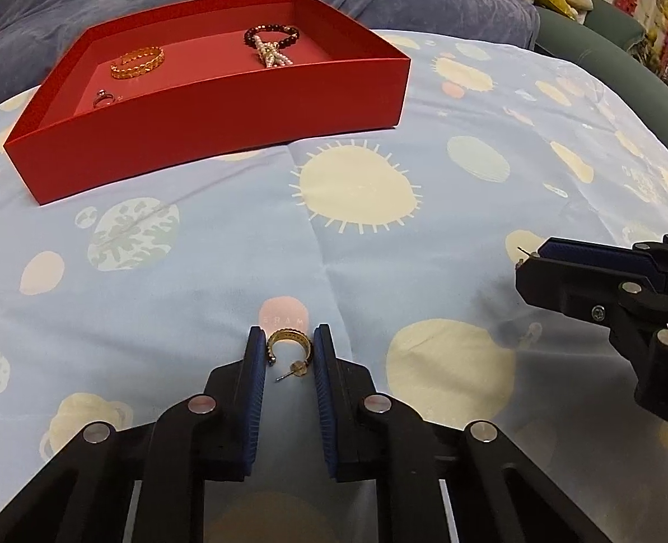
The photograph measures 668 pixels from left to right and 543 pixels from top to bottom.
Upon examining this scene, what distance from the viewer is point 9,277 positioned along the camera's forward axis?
0.122 meters

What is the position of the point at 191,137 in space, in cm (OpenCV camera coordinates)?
(-7.5, -7.2, 16.5)

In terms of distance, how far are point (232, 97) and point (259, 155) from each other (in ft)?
0.127

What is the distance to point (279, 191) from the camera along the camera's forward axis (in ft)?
0.560

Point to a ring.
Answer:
[102, 97]

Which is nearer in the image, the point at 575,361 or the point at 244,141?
the point at 575,361

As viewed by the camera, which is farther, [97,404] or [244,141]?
[244,141]

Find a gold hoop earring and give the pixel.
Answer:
(286,347)

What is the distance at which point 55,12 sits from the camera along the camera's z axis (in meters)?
0.495

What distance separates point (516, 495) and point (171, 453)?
0.245 feet

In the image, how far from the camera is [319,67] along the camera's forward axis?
158mm

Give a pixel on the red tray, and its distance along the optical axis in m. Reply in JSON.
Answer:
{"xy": [207, 123], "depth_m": 0.162}

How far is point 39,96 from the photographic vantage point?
0.148m

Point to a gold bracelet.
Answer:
(138, 63)

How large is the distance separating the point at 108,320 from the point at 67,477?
0.285 ft

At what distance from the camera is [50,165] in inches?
5.33

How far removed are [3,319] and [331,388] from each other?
159 mm

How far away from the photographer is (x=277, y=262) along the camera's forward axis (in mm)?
148

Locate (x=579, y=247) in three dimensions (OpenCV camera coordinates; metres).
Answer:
(0.099, -0.008, 0.113)

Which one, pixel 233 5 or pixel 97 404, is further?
pixel 233 5

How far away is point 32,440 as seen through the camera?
0.086m
